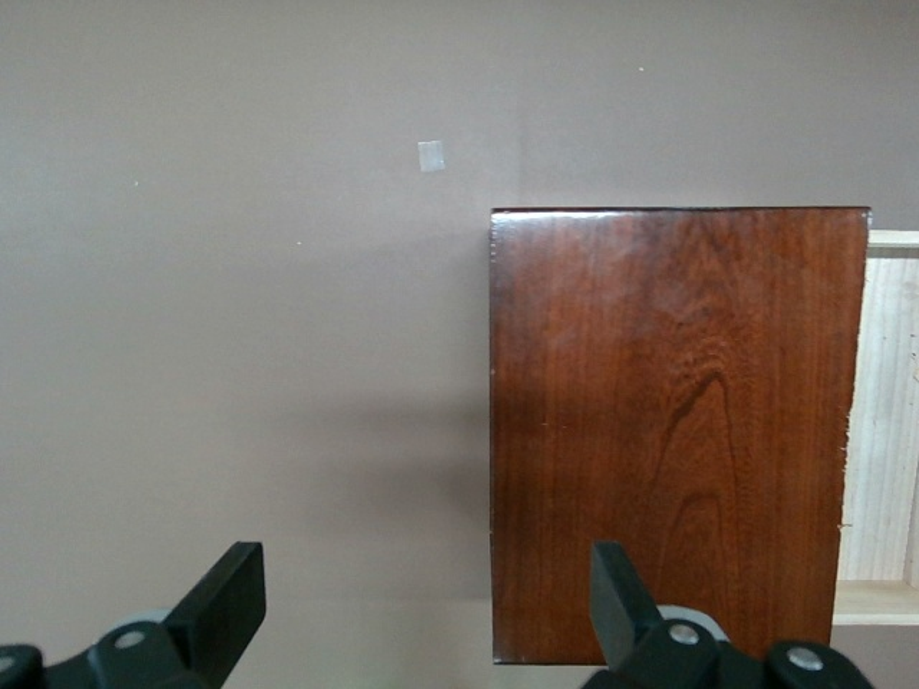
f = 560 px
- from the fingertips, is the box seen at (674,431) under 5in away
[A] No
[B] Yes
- A
